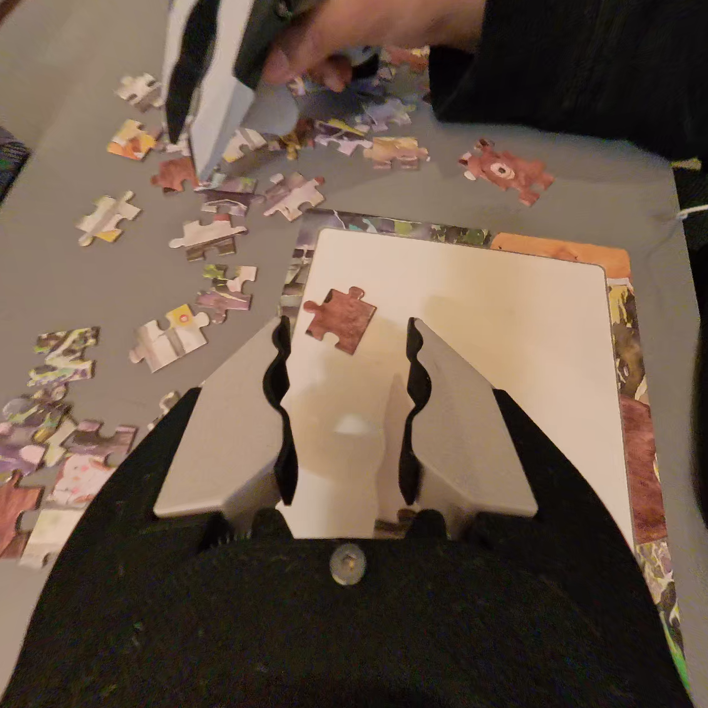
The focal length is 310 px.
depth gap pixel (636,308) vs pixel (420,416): 0.106 m
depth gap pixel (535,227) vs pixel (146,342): 0.027 m
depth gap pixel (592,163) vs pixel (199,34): 0.046 m
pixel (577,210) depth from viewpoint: 0.215 m
